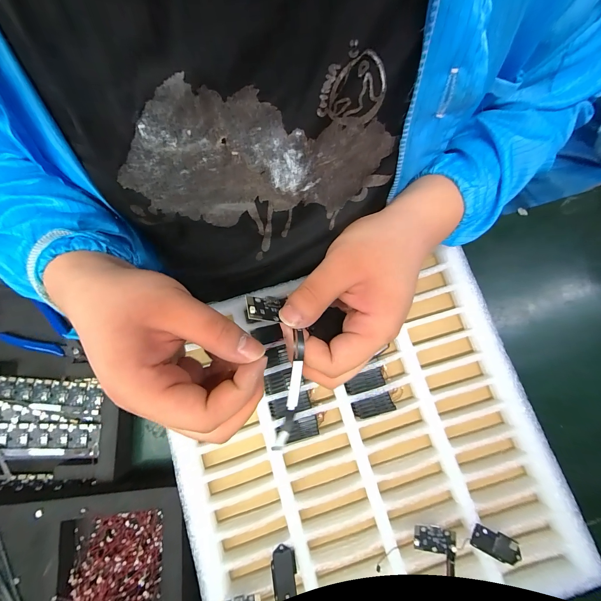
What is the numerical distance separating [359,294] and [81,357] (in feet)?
1.222

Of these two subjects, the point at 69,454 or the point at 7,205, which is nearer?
the point at 7,205

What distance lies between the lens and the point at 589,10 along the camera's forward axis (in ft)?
0.555

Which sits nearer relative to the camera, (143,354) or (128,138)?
(143,354)

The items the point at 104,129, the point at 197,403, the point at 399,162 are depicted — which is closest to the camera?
the point at 197,403

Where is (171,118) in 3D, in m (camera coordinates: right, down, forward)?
(-0.078, -0.110, 0.169)

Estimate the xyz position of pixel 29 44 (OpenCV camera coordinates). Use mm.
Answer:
(-134, -127, 138)

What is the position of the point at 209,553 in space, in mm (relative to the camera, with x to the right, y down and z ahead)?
(-81, 228, 249)

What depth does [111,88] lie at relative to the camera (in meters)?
0.155

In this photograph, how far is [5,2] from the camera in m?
0.126

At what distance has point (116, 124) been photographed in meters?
0.170

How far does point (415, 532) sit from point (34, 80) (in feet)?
1.408

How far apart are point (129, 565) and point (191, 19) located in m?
0.446

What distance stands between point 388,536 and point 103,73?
39.7 cm

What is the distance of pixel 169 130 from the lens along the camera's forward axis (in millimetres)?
177

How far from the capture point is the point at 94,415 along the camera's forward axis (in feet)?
1.108

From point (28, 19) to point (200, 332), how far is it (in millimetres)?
168

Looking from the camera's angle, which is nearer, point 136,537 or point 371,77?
point 371,77

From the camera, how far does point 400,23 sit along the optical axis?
14.1 cm

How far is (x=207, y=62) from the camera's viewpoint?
0.480 ft

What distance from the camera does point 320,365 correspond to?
0.169 metres

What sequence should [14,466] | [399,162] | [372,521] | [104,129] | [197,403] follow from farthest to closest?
1. [14,466]
2. [372,521]
3. [399,162]
4. [104,129]
5. [197,403]

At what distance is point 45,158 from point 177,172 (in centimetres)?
10.2
